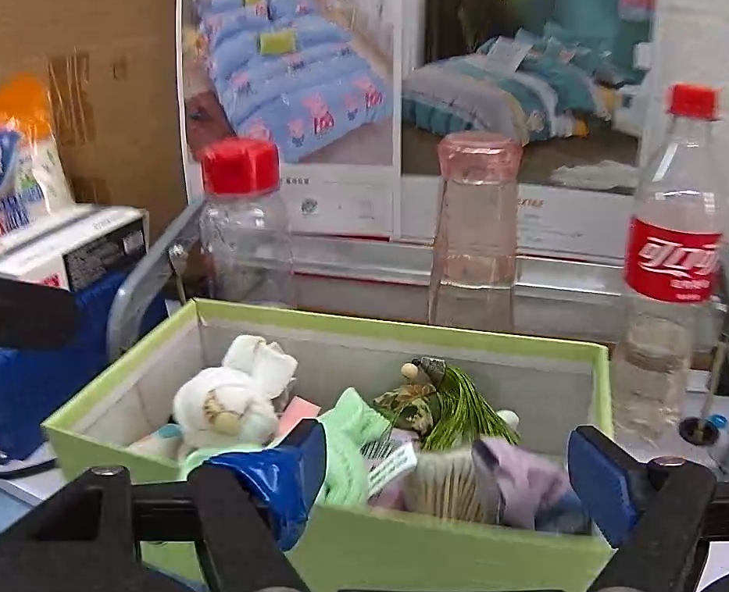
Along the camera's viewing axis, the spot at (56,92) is 0.553 meters out.
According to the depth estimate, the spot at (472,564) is 0.208 meters from the camera.
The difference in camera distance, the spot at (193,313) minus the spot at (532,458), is 0.149 meters.
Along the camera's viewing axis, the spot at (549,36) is 0.396 meters out.
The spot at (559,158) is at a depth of 0.436 meters.
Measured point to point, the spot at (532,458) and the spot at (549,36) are 0.317 meters apart.
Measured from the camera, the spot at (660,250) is 0.304 meters away.
